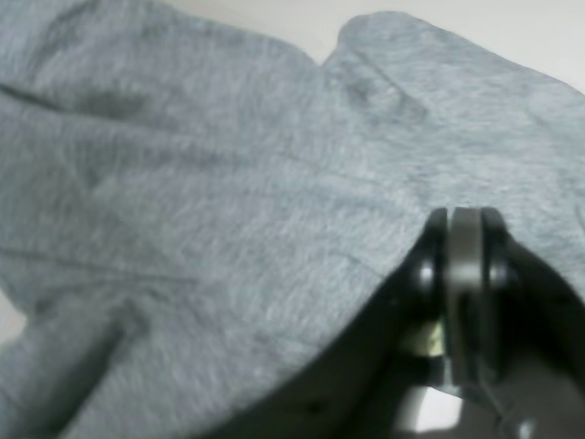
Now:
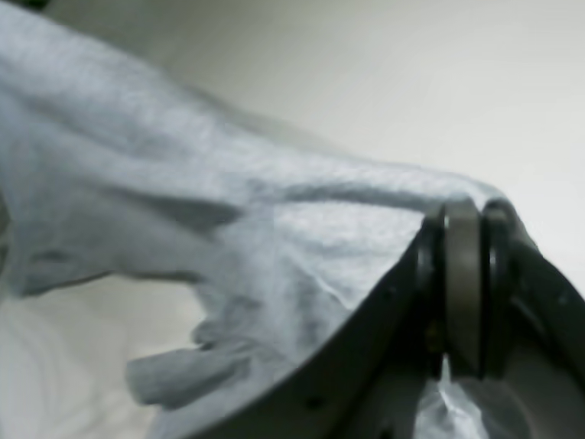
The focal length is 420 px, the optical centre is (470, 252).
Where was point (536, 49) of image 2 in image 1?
out of view
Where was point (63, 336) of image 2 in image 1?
out of view
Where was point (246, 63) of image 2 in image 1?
out of view
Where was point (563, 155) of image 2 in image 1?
[542, 81]
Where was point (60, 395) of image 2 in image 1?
out of view
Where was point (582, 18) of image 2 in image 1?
out of view
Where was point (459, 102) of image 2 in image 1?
out of view
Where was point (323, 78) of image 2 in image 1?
out of view
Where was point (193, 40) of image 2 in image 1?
out of view
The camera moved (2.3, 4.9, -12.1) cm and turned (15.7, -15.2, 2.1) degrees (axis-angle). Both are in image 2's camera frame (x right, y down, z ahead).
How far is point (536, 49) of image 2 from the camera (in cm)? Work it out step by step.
In image 1: out of view, so can't triangulate
Depth by eye ≈ 42.6 cm
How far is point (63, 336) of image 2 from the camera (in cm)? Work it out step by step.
In image 1: out of view, so can't triangulate
Depth by eye ≈ 40.4 cm
